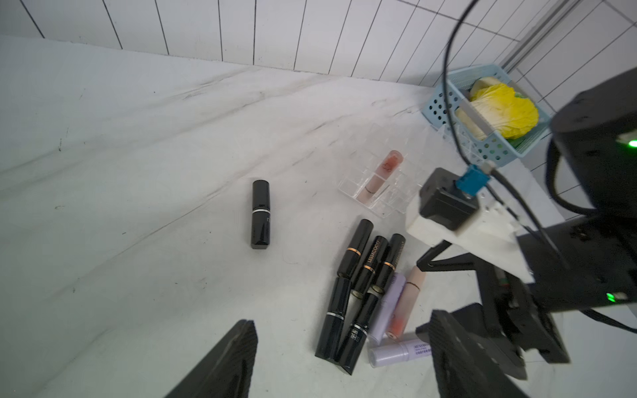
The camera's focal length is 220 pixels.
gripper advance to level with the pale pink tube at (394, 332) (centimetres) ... 10
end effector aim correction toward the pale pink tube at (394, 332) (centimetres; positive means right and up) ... +7, -15
